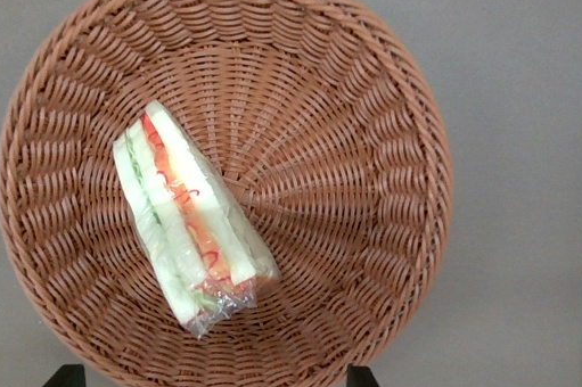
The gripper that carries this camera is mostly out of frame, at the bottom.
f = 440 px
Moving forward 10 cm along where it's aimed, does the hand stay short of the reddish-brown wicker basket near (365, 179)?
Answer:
Yep
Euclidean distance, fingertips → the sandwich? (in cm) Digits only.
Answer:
9.2
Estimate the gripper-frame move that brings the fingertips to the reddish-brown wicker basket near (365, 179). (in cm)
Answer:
9.4 right, 6.3 up, 16.6 forward
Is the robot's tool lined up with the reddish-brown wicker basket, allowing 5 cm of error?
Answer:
Nope
